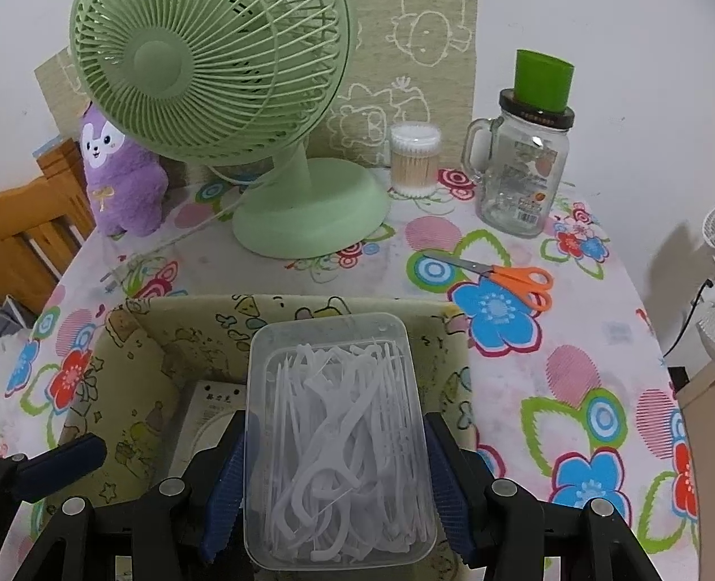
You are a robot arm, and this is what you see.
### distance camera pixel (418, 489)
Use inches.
3.7 in.

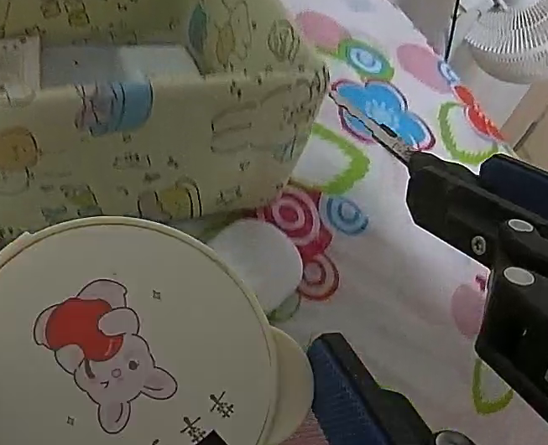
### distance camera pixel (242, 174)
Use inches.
9.8 in.

